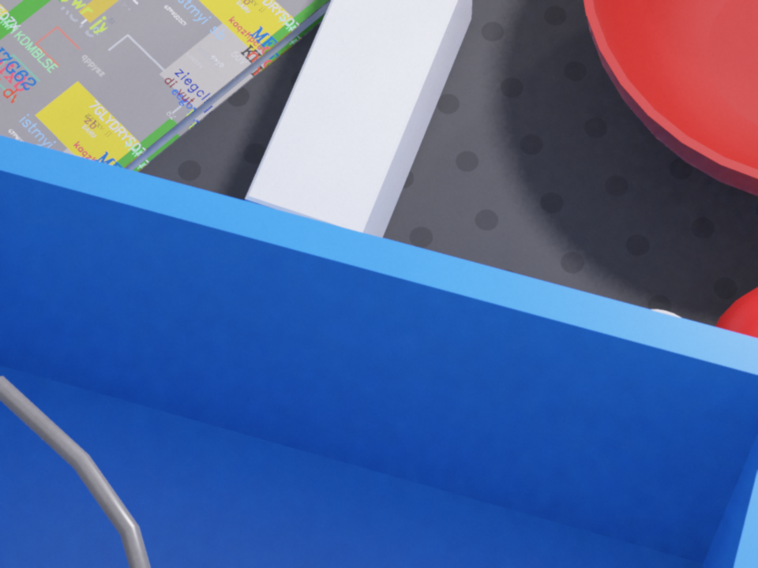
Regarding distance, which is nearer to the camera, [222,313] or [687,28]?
[222,313]

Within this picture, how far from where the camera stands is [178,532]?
732 mm

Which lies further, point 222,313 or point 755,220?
point 755,220

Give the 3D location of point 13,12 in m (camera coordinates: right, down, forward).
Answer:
(-0.131, -0.097, 0.801)

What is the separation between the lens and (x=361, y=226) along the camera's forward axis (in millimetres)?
732

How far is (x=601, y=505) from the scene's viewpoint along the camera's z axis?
703 mm

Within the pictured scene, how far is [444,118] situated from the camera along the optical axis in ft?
2.604

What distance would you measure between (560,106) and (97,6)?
6.64 inches

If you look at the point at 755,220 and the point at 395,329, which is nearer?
the point at 395,329

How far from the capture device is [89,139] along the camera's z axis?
78.1cm

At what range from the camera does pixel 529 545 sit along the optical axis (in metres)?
0.729

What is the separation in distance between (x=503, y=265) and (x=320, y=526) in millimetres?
112

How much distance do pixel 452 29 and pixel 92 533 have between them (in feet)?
0.692

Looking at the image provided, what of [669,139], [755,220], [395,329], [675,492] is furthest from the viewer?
[755,220]

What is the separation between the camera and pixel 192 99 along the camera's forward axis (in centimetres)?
78.6

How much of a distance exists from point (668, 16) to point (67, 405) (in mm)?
252

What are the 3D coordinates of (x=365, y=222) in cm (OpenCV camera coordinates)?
(-0.4, -2.0, 73.3)

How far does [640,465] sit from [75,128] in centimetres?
24.5

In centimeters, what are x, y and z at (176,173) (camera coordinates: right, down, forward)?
(-7.1, -3.9, 78.7)

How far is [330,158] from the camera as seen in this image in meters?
0.742

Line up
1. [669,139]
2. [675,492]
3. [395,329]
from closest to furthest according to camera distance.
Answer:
[395,329], [675,492], [669,139]

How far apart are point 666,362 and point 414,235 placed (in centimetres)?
20.6

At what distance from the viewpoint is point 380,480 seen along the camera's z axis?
0.738m
